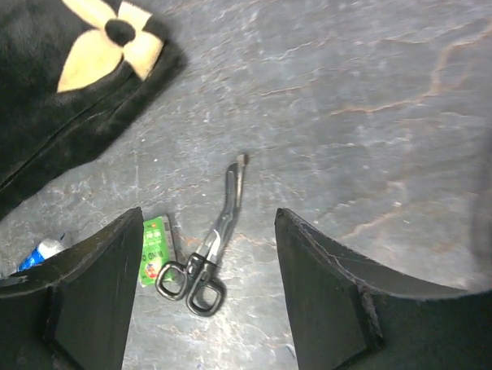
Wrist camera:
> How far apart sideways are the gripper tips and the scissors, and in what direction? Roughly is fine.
left by 1 centimetre
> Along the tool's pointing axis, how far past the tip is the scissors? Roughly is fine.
5 centimetres
